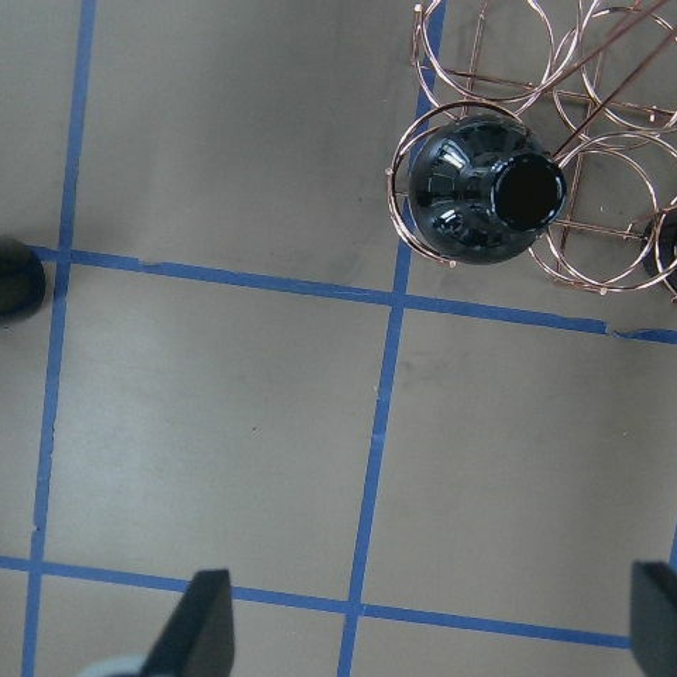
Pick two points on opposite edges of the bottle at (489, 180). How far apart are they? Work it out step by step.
Physical size ~ 6.8 cm
Edges: (429, 242), (533, 137)
Size in the image = sqrt((533 - 429)**2 + (242 - 137)**2) = 148 px
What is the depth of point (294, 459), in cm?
49.1
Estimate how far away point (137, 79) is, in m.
0.46
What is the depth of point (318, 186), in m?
0.47
